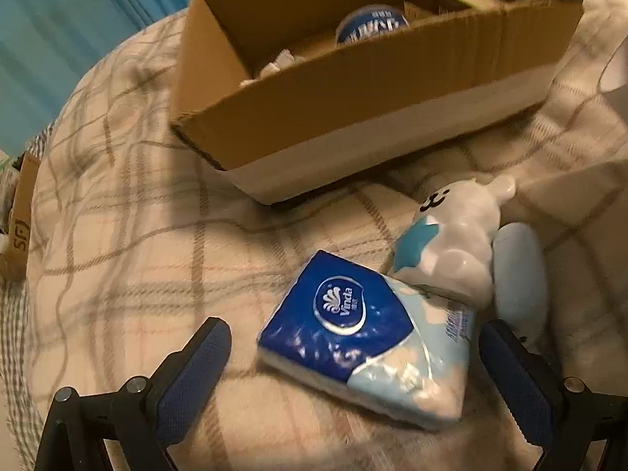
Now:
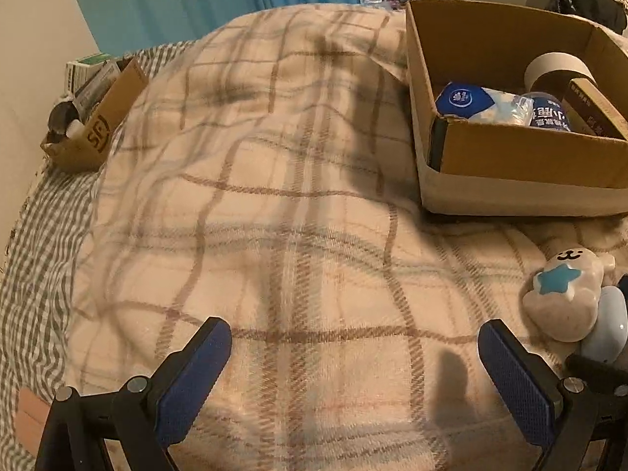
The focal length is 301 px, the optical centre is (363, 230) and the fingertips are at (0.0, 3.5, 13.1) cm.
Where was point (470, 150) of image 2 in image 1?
[234, 134]
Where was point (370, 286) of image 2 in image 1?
[177, 329]
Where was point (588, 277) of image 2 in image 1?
[453, 231]
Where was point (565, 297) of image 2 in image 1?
[422, 271]
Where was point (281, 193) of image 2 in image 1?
[108, 256]
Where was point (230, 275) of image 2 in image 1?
[78, 353]
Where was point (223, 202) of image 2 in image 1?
[72, 285]
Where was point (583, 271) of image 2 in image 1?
[445, 223]
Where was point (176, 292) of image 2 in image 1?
[55, 379]
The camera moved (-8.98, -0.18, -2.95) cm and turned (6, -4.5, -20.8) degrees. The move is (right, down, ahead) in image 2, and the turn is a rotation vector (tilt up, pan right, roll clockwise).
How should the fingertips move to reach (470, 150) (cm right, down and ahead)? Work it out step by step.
In image 1: (234, 134)
Lens distortion: too large to triangulate
Depth ≈ 15.0 cm
Right of the camera ≈ 5.7 cm
Down from the camera ≈ -4.2 cm
Offset = (right, down, depth) − fingertips = (5.7, -4.2, 15.0) − (0.0, 3.5, 13.1) = (5.7, -7.7, 1.9) cm
Would the fingertips close on that exact spot? no
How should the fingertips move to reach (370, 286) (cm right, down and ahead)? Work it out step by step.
In image 1: (177, 329)
Lens distortion: too large to triangulate
Depth ≈ 13.3 cm
Right of the camera = (x − centre x) × depth / focal length = (370 − 363) × 13.3 / 301 = 0.3 cm
Down from the camera = (y − centre y) × depth / focal length = (286 − 230) × 13.3 / 301 = 2.5 cm
Offset = (right, down, depth) − fingertips = (0.3, 2.5, 13.3) − (0.0, 3.5, 13.1) = (0.3, -1.0, 0.2) cm
Would the fingertips close on that exact spot? yes
